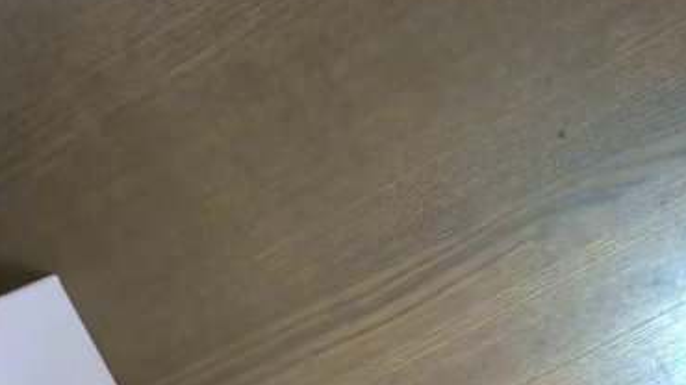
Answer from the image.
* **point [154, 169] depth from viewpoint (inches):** 13.4
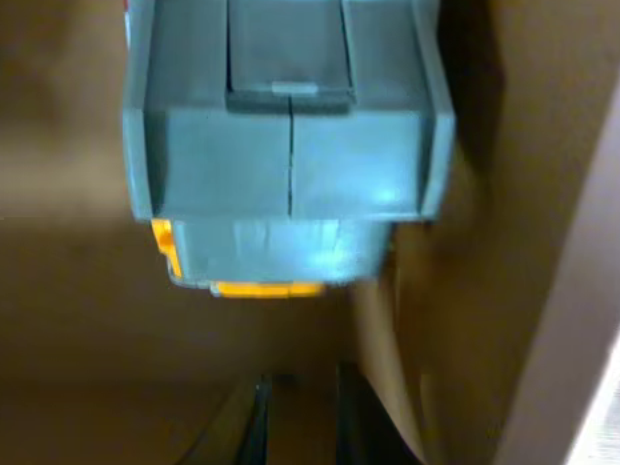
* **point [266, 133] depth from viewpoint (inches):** 2.3
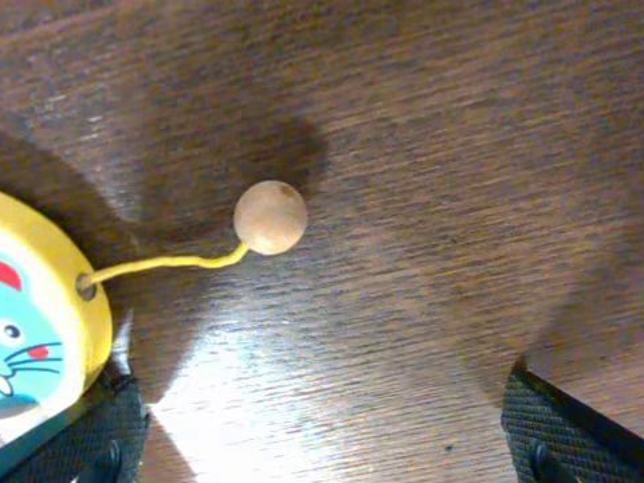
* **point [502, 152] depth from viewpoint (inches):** 2.9
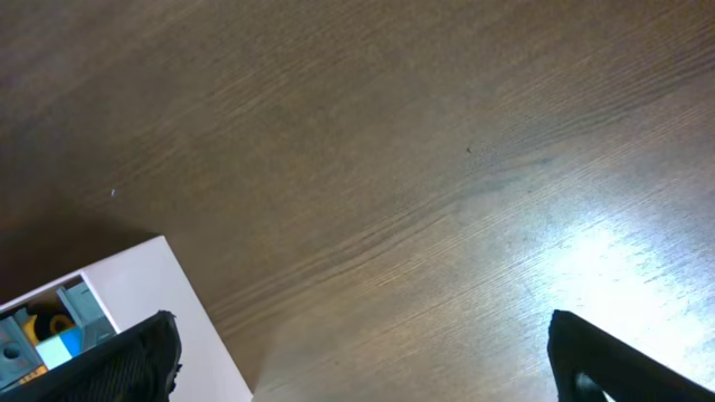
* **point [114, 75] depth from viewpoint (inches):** 12.7
